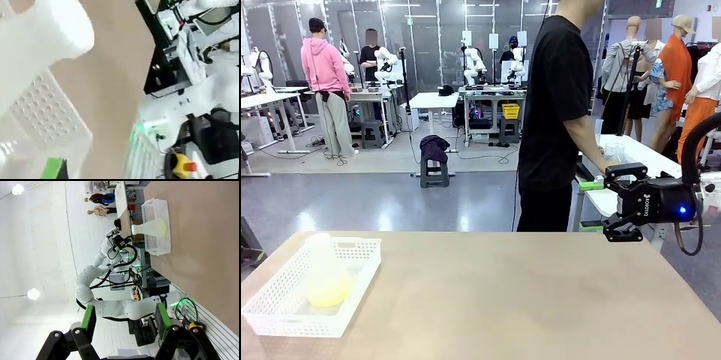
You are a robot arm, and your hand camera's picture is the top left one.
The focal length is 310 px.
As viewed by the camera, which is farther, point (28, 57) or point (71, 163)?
point (71, 163)

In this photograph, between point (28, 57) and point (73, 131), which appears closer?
point (28, 57)

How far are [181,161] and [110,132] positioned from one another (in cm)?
63.8

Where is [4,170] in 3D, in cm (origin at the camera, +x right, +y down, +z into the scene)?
(-12.8, 9.0, 32.1)

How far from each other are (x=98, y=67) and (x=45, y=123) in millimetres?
284

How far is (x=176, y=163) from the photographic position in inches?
45.59

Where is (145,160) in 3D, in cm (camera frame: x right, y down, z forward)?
(8.2, 23.5, 100.7)

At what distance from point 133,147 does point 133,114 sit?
0.29m

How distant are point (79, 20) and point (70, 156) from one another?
17.4 centimetres

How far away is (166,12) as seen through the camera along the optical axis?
2.07 m

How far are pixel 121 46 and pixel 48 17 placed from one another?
0.62m

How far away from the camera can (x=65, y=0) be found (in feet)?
0.69

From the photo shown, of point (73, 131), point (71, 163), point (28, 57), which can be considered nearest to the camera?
point (28, 57)

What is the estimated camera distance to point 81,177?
1.442ft

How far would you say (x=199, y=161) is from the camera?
4.624 feet

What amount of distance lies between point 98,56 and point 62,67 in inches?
6.06

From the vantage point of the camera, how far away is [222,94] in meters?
0.94

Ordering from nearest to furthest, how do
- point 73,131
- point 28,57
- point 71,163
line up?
point 28,57
point 71,163
point 73,131

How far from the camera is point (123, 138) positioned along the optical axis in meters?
0.62

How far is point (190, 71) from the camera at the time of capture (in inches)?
86.45

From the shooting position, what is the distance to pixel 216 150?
2772mm

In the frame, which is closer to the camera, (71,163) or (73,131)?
(71,163)

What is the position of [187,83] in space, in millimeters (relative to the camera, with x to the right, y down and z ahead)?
(477, -41, 2161)
